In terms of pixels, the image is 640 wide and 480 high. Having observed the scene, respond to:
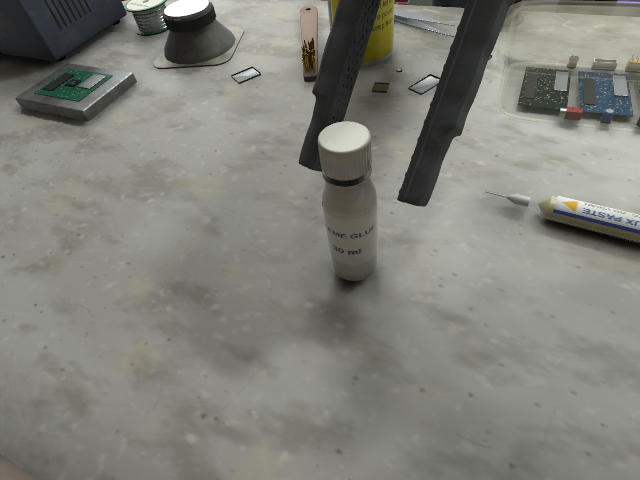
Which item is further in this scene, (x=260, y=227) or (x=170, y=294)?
(x=260, y=227)

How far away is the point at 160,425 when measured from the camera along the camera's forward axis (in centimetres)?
20.9

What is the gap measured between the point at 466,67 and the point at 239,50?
0.35 m

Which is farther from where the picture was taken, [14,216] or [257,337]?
[14,216]

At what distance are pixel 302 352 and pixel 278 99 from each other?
0.26m

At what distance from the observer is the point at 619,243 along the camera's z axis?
246mm

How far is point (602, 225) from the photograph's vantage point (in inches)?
9.54

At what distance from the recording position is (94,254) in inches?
11.46

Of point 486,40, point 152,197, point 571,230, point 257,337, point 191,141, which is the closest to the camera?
point 486,40

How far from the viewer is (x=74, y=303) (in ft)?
0.87

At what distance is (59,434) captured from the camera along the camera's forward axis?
0.697 feet

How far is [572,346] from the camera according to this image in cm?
21.1

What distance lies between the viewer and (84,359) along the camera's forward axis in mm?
239

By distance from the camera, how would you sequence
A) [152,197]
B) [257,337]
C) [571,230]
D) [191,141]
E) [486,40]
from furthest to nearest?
[191,141]
[152,197]
[571,230]
[257,337]
[486,40]

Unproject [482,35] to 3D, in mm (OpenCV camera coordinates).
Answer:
(69, -87, 177)

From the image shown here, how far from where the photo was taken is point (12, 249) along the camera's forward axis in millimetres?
304

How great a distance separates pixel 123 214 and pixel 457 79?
0.25 meters

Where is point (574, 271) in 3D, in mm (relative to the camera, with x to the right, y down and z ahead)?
(146, 18, 238)

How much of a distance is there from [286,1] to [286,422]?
0.53m

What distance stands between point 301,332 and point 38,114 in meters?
0.39

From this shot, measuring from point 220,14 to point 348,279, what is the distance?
45.5 cm

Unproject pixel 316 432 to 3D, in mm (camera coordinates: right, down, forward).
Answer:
(-2, 92, 199)

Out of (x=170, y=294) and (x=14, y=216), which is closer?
(x=170, y=294)
